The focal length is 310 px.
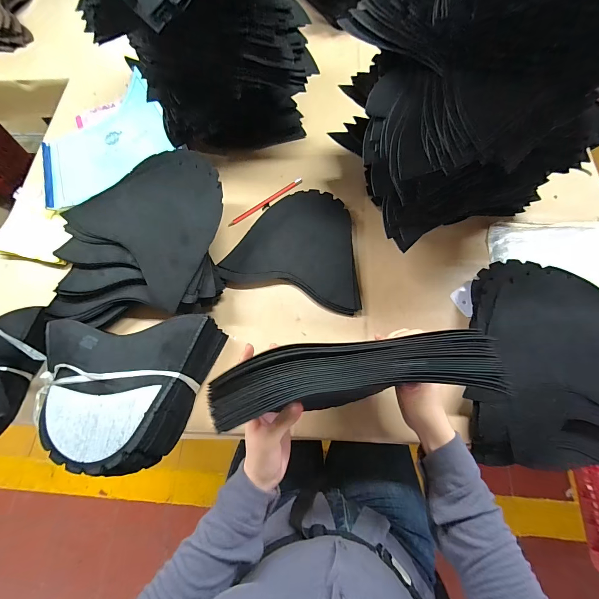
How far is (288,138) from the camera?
2.175 ft

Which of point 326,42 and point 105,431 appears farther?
point 326,42

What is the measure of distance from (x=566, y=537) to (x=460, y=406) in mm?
927

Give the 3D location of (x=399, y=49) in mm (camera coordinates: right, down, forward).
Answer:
(119, -298, 365)

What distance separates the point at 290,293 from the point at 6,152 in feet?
5.060

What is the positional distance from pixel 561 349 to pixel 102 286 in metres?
0.708

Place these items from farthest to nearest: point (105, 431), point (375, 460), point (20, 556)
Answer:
point (20, 556)
point (375, 460)
point (105, 431)

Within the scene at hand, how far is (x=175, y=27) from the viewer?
475 millimetres

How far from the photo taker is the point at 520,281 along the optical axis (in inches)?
18.61

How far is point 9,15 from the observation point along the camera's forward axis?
0.844 meters

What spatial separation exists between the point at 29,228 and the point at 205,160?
382 millimetres

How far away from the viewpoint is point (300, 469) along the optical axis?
537 millimetres

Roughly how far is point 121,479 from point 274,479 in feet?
3.664

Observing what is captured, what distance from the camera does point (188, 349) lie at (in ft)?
1.486

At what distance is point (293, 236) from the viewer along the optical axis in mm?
562

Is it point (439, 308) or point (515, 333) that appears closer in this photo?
point (515, 333)

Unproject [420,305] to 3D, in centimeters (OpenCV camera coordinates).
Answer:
(20.7, 1.0, 52.3)

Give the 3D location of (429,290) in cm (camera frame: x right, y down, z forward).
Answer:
(22.6, -1.5, 53.1)

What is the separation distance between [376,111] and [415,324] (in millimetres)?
320

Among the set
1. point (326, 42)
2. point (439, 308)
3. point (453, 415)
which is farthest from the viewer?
point (326, 42)

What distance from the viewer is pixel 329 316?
527mm

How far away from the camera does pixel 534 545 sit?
1103 mm

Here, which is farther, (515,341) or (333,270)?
(333,270)
